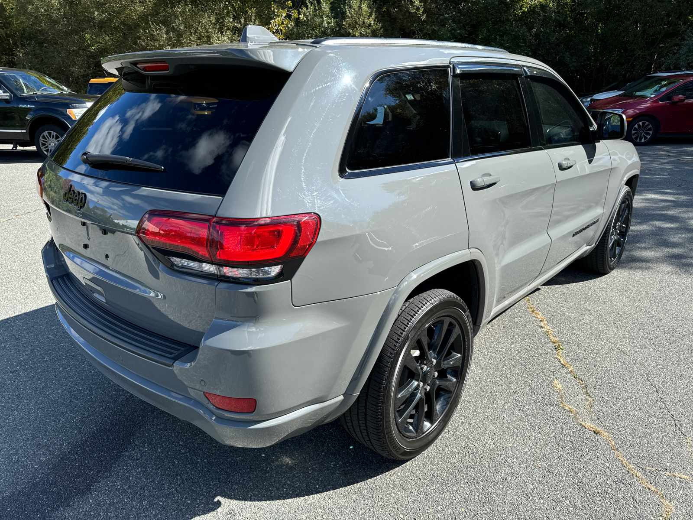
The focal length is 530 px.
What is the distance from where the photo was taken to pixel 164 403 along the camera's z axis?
6.77ft

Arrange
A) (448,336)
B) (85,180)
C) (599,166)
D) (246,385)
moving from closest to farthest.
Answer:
(246,385), (85,180), (448,336), (599,166)

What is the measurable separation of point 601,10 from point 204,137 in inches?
818

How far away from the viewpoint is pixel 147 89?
7.53ft

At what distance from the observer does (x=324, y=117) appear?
1.96 meters

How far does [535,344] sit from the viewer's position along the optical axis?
3582 mm

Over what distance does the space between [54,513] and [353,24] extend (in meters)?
23.0

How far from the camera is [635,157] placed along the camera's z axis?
4621mm

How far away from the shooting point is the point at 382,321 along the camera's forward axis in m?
2.12

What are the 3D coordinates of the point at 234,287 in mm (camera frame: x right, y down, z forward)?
(-377, 94, 1777)

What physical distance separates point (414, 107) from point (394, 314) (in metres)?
0.93

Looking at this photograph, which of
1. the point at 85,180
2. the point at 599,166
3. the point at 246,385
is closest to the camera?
the point at 246,385

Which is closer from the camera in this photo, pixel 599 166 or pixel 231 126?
pixel 231 126

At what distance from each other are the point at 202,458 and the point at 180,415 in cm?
59

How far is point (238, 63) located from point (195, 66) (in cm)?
23

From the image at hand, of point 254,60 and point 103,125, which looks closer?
point 254,60

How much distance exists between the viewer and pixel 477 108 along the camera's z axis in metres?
2.73

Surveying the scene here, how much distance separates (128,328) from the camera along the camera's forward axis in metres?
2.19

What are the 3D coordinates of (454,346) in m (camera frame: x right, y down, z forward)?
(0.55, 0.44, 2.71)

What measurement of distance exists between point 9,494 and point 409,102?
2437 mm

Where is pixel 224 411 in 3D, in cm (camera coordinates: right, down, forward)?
(-45, 55, 193)

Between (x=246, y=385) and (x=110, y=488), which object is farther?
(x=110, y=488)

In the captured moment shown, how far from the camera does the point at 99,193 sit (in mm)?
2092
